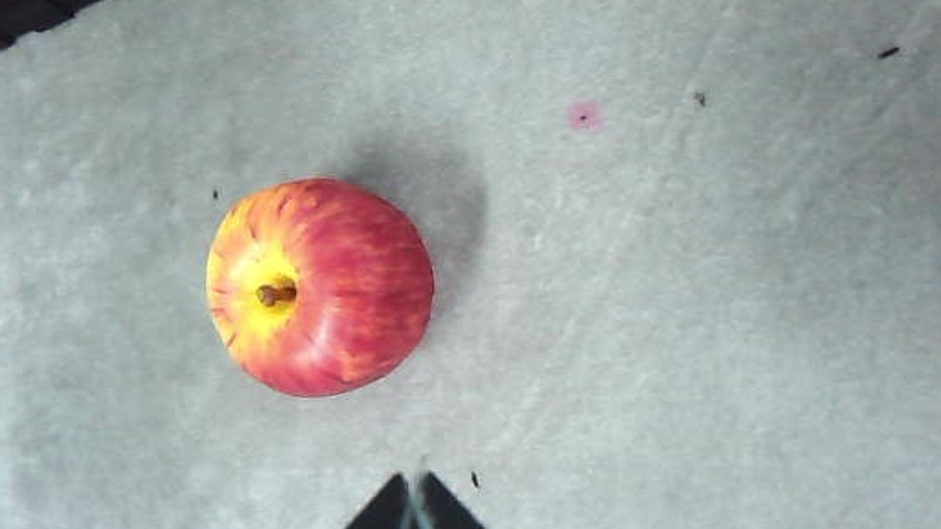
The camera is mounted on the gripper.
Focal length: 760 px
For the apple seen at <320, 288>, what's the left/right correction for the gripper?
Left 2.9cm.
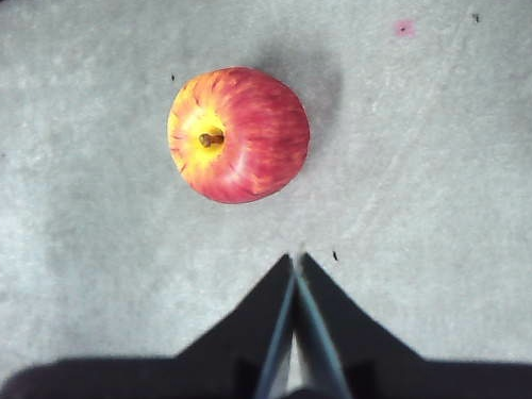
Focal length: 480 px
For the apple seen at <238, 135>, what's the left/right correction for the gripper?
Left 2.9cm.
